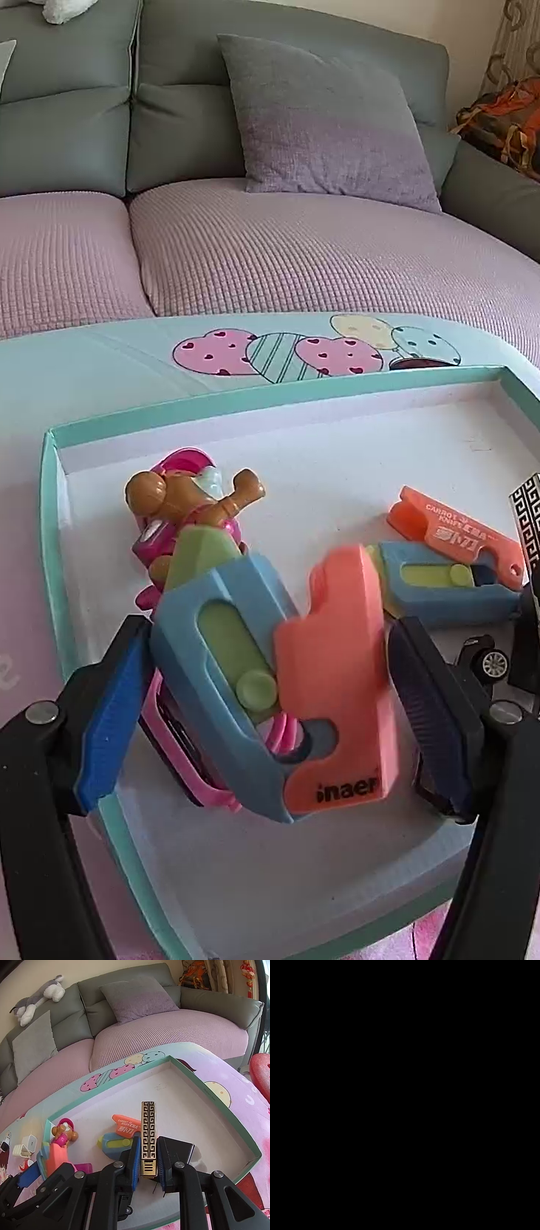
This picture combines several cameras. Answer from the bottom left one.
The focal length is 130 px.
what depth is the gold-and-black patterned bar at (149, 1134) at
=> 0.116 meters
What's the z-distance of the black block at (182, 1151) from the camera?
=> 0.116 meters
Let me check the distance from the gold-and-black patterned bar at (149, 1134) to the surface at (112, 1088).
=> 0.144 meters
